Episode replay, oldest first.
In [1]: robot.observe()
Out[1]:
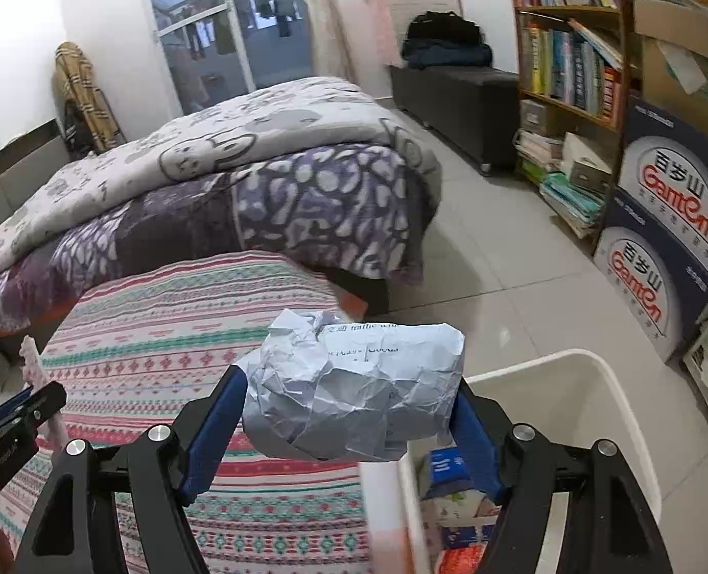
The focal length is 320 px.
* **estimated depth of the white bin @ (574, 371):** 26 cm
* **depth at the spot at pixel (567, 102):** 66 cm
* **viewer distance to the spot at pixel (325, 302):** 38 cm
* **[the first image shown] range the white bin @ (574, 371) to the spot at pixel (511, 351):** 32 cm
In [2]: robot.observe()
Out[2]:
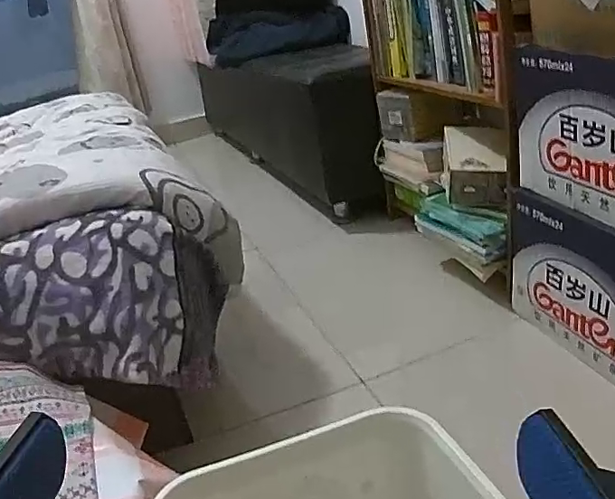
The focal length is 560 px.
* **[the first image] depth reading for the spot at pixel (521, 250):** 77 cm
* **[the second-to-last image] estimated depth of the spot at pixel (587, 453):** 6 cm
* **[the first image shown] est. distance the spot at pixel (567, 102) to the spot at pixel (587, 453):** 103 cm
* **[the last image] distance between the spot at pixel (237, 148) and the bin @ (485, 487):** 205 cm
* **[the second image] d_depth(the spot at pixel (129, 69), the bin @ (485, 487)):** 203 cm
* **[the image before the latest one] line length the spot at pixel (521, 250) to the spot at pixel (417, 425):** 82 cm
